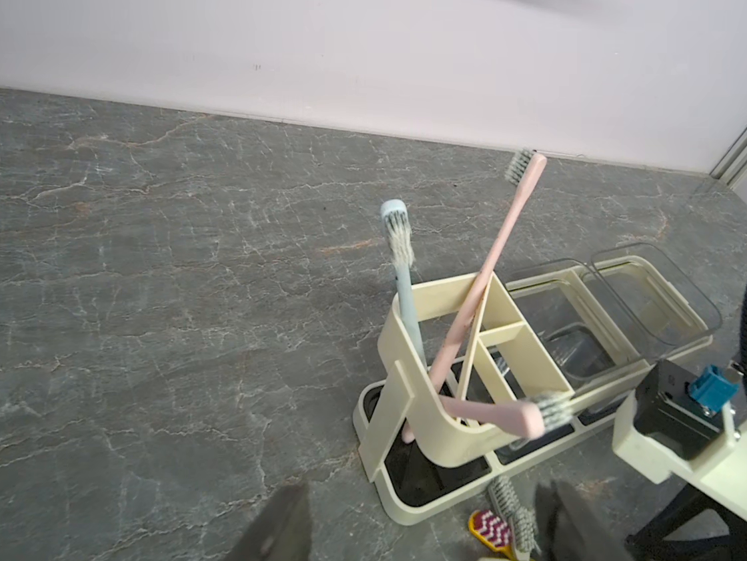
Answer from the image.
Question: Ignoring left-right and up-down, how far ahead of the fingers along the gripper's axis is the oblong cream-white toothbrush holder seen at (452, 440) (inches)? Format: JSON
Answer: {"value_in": 3.2}

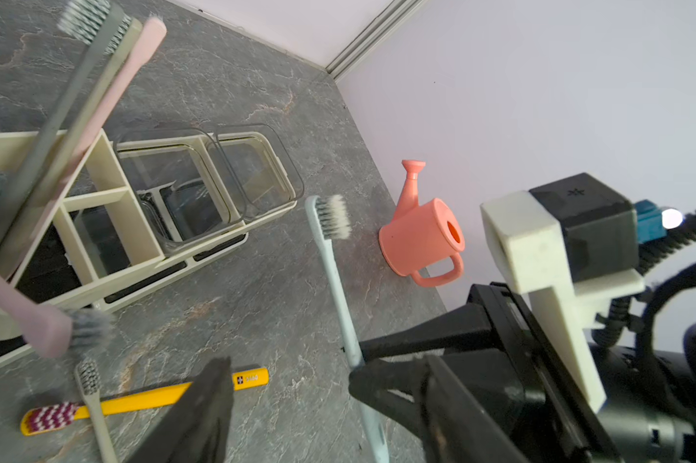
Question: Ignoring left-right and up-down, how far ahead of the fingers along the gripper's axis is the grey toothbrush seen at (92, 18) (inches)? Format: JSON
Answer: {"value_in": 3.4}

